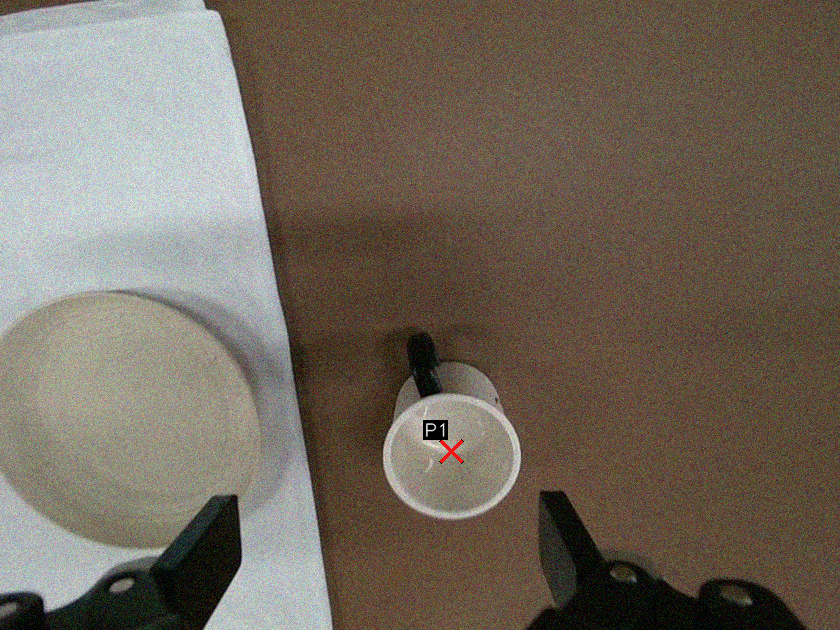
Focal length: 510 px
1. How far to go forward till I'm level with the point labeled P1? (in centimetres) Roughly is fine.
About 26 centimeters
